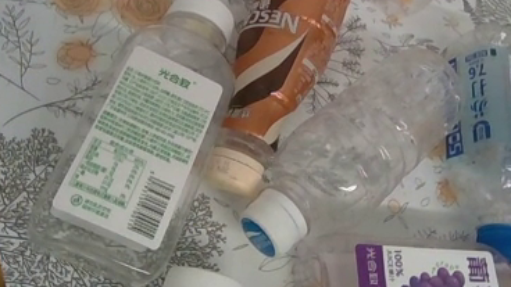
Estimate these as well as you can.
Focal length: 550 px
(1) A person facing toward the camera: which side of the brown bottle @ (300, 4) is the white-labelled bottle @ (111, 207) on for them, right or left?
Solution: right
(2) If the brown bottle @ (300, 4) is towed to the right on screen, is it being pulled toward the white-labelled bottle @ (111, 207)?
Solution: no
